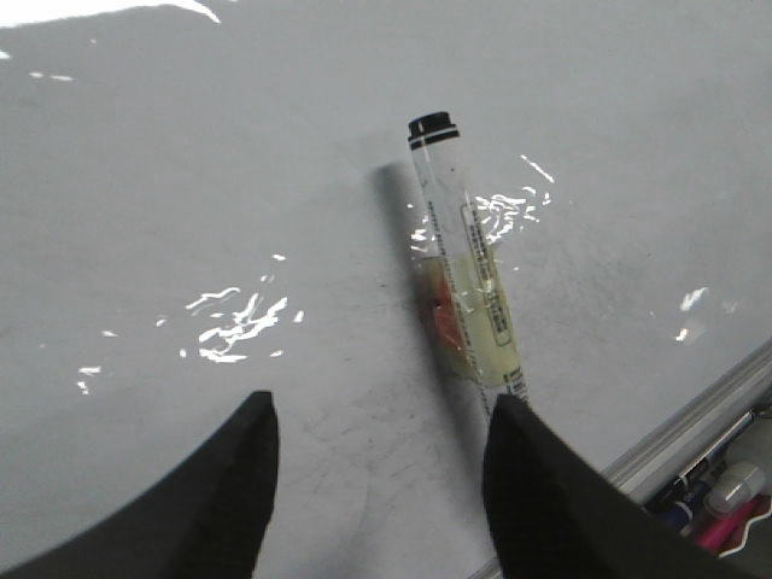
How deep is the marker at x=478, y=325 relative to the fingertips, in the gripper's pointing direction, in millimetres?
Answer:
67 mm
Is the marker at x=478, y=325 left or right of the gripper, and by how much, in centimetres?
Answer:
right: 3.0 cm
